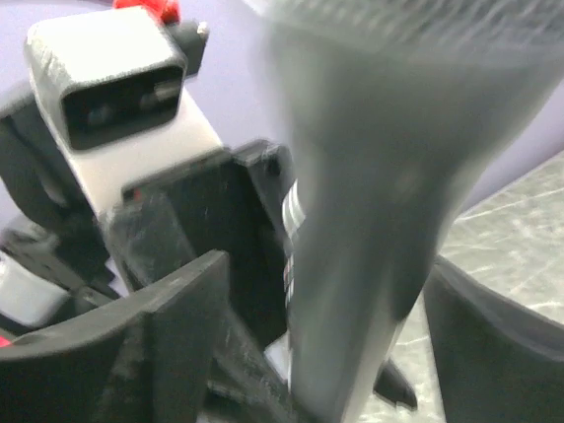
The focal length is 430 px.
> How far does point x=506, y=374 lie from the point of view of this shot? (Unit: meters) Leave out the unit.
0.068
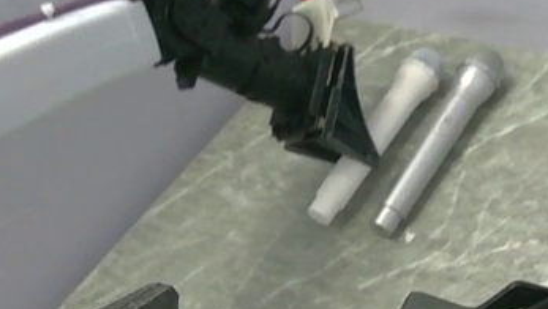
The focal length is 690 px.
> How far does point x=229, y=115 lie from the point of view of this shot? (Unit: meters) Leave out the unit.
0.944
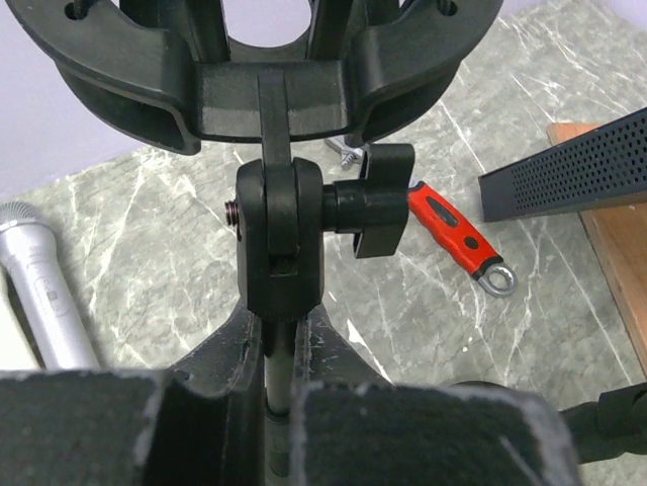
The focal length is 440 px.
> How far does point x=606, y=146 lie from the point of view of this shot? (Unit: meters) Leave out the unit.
0.266
